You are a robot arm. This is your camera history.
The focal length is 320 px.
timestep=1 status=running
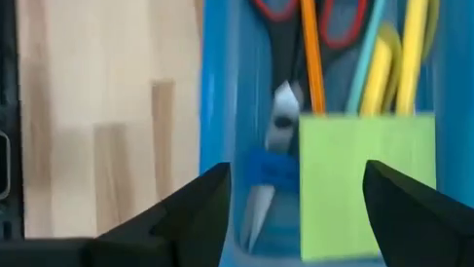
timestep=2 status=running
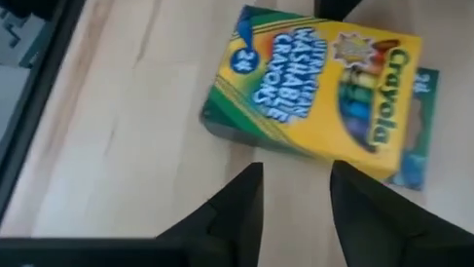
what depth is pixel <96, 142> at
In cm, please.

Approx. 20.1 centimetres.

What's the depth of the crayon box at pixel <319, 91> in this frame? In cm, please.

Approx. 14.8 centimetres.

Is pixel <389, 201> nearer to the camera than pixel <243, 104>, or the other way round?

Pixel <389, 201>.

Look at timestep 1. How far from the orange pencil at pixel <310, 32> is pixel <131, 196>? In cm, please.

Approx. 15.2 centimetres.

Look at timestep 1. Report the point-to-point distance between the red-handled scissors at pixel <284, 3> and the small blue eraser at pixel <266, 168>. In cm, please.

Approx. 10.0 centimetres.

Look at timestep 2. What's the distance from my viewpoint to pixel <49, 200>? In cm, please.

Approx. 19.4 centimetres.

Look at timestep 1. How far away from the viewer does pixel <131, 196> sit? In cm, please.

Approx. 21.3 centimetres.

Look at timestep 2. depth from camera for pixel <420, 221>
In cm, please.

Approx. 6.2 centimetres.

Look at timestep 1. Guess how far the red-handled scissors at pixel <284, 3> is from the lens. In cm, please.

Approx. 18.8 centimetres.

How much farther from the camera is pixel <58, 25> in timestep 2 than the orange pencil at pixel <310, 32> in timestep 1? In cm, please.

5.9 centimetres.

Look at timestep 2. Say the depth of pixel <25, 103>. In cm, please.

Approx. 21.9 centimetres.

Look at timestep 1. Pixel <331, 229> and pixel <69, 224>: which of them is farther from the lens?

Pixel <69, 224>.

